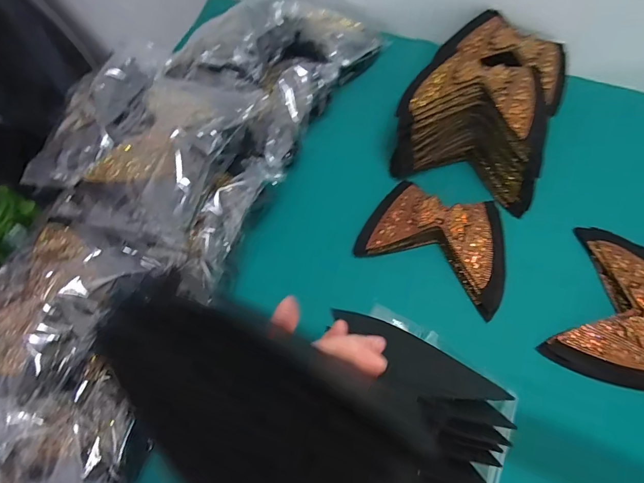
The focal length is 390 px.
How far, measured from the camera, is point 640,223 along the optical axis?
60.6 cm

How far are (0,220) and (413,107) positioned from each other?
3.252 feet

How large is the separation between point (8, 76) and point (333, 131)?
1112 mm

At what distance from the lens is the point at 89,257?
1.472 ft

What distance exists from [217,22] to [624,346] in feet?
2.414

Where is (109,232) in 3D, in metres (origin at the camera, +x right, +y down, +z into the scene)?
(-0.253, -0.011, 0.464)

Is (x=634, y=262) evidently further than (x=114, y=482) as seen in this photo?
Yes

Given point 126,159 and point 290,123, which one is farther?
point 290,123

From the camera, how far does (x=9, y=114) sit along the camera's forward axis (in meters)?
1.227

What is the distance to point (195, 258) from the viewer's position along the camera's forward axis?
495 mm

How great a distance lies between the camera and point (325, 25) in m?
0.691

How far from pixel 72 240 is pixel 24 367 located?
0.153m

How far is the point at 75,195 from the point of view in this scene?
1.696 feet

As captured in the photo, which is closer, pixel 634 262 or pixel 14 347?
pixel 14 347

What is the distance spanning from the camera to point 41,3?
109.4 cm

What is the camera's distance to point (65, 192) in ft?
1.749

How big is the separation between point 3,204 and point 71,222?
637mm

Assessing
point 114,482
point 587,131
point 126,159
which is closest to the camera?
point 114,482

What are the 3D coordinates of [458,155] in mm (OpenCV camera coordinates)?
(230, -144, 648)

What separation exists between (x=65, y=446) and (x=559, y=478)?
62.3 cm

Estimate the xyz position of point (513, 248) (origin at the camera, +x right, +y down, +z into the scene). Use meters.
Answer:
(0.307, 0.011, 0.618)

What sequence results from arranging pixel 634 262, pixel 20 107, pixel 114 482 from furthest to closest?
1. pixel 20 107
2. pixel 634 262
3. pixel 114 482

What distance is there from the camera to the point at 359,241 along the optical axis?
593 mm
